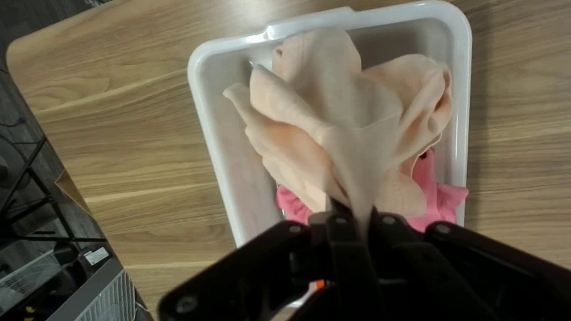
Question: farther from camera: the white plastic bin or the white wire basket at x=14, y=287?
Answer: the white wire basket

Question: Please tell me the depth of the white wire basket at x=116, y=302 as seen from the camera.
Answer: 186.3 centimeters

